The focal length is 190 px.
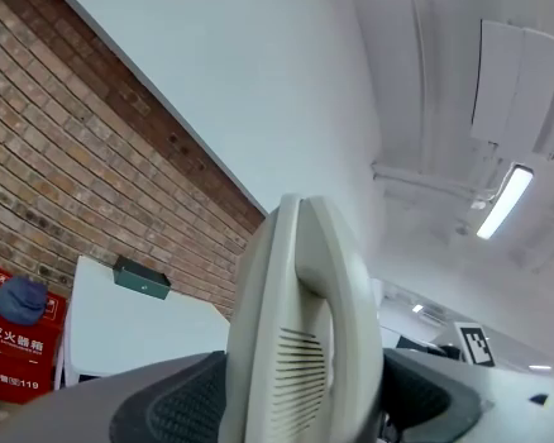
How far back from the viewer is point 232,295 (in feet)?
4.30

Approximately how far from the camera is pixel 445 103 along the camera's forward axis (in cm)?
128.7

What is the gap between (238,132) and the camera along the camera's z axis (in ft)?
2.93

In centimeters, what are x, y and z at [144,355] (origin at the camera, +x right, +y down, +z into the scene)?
(-40.9, 36.7, 43.2)

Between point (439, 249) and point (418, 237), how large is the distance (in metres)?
0.47

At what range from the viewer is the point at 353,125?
1576mm

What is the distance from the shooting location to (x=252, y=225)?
129.9 cm

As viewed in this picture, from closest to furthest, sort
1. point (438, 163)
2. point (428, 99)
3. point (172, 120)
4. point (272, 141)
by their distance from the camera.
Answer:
point (172, 120) < point (272, 141) < point (428, 99) < point (438, 163)

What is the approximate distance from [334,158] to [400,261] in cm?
271.9

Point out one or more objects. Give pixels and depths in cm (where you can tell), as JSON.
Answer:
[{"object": "red box", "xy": [13, 332]}, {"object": "table", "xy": [134, 322], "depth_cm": 53.4}, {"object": "green box", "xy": [142, 279], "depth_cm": 72.6}, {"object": "handset", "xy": [299, 351]}]

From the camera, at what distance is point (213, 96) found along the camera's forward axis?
0.76 metres

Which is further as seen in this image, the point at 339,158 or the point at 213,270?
the point at 339,158

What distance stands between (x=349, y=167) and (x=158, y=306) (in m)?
1.78

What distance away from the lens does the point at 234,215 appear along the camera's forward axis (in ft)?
3.88

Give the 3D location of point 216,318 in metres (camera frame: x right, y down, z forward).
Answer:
(-0.371, 0.556, 1.028)

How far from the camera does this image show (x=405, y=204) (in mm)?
2652

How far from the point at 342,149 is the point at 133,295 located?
1687 millimetres

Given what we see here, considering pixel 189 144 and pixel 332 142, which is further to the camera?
pixel 332 142
